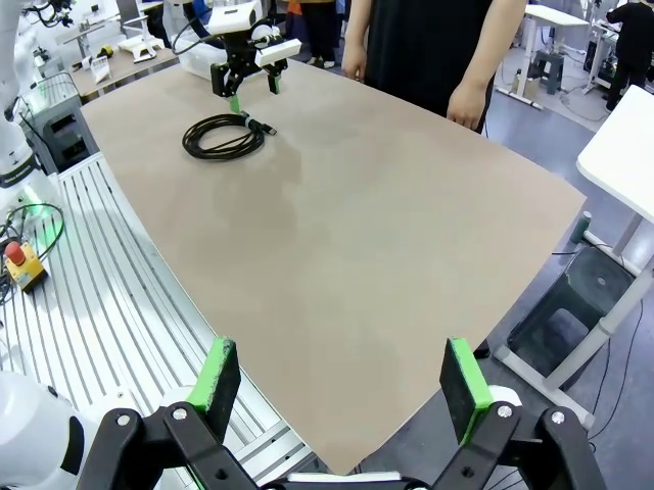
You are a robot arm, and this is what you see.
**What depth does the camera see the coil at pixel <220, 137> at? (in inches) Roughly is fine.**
27

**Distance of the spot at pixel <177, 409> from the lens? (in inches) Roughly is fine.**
3

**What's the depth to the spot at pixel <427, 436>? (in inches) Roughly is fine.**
41

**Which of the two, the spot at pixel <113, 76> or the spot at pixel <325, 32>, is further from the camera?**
spot at pixel <325, 32>

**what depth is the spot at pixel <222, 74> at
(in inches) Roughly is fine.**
22

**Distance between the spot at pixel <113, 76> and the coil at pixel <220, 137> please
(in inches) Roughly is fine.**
61

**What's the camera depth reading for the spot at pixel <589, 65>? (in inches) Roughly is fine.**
136

